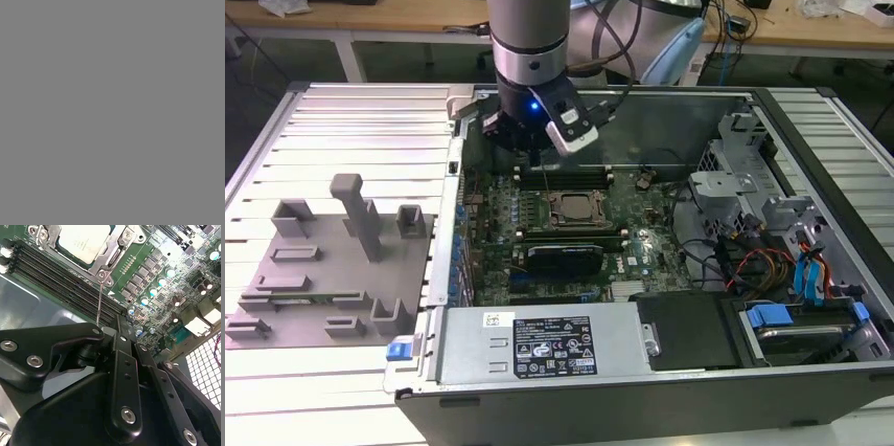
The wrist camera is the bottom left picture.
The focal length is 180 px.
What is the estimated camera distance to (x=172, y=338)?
244 millimetres

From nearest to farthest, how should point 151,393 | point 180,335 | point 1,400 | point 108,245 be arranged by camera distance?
point 1,400 < point 151,393 < point 108,245 < point 180,335

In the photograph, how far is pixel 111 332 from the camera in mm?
126

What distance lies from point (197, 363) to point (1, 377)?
0.186 metres

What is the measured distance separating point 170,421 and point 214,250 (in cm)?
18.0

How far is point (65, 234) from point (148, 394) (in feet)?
0.555

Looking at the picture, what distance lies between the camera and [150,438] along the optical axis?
0.066m

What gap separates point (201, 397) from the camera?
98mm

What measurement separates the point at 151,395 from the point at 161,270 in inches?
6.01

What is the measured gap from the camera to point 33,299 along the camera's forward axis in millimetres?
229

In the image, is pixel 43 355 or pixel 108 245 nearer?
pixel 43 355

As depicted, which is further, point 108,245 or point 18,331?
point 108,245

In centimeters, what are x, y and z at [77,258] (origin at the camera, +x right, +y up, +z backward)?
(-3.5, 8.2, -19.2)

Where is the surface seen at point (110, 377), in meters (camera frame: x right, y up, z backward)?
(0.000, -0.019, -0.083)

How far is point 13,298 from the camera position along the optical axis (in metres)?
0.213

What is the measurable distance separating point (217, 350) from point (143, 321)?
0.091 meters

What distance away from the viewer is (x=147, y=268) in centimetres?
19.5

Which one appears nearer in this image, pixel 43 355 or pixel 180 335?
pixel 43 355

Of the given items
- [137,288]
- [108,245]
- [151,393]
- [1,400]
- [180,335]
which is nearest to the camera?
[1,400]

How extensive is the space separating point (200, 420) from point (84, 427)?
6.3 centimetres

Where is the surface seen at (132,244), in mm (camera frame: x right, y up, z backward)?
(22, 92, -183)

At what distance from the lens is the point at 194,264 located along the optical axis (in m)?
0.190

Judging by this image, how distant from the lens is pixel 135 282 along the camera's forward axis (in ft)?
0.670
